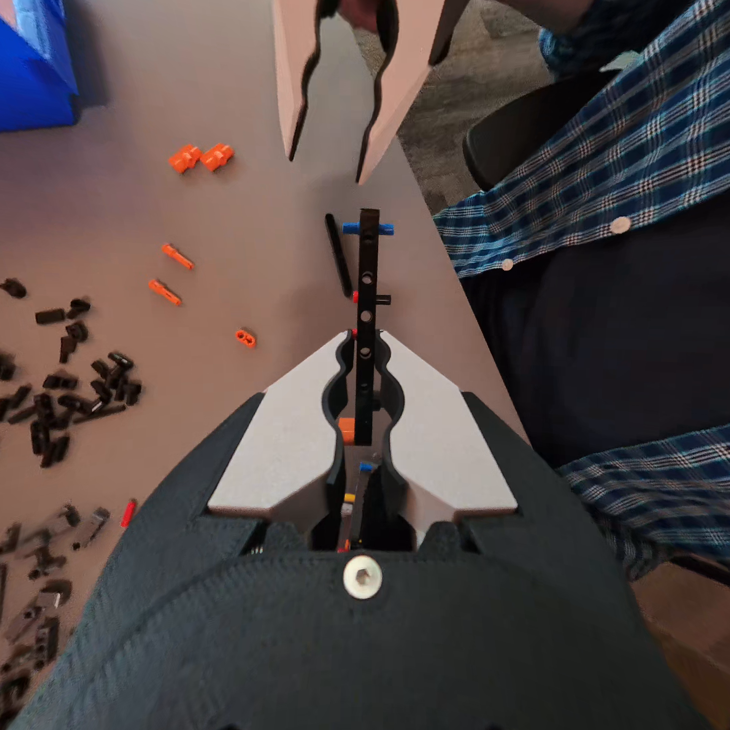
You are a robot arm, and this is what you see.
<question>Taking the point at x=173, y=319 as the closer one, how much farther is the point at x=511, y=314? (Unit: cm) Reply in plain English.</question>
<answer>5.0 cm farther.</answer>
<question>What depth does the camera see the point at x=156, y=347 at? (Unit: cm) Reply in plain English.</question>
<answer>It's 23.0 cm away.</answer>
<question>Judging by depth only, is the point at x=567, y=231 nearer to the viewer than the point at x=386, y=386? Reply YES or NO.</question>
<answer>NO.</answer>
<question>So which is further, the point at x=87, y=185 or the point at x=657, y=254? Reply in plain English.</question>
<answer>The point at x=87, y=185, I'd say.</answer>
